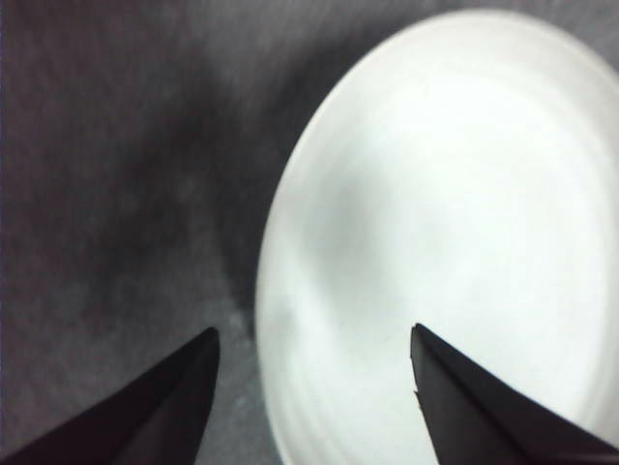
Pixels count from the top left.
Operator: As seen by the hand camera, should the hand move up or down to line up on the white plate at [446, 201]?
A. down
B. up
Robot: B.
Operator: how far sideways is the white plate from the tool tip
A. right: 5.4 cm
B. left: 5.4 cm
Robot: A.
Operator: What distance along the pointing axis separates the jaws from the white plate?
A. 11.3 cm
B. 25.2 cm
C. 16.9 cm
D. 7.6 cm
Robot: D.
